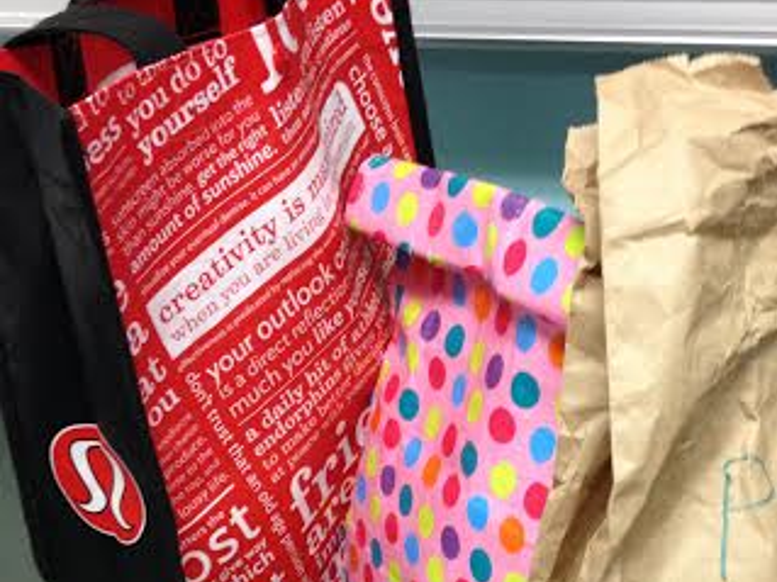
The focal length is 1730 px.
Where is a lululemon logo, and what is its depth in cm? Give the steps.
Position in the image: (98, 483)
Opposite edges: (62, 429), (135, 541)
Size in pixels = √((135 − 62)² + (541 − 429)²) = 134 px
Real size ≈ 5.6 cm
Depth = focal length × real size ÷ size in pixels = 1730 × 5.6 ÷ 134 = 72.3 cm
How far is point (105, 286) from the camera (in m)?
0.68
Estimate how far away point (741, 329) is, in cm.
60.2
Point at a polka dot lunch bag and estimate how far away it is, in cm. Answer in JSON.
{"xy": [454, 437], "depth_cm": 72.2}
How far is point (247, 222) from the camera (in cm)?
71.9
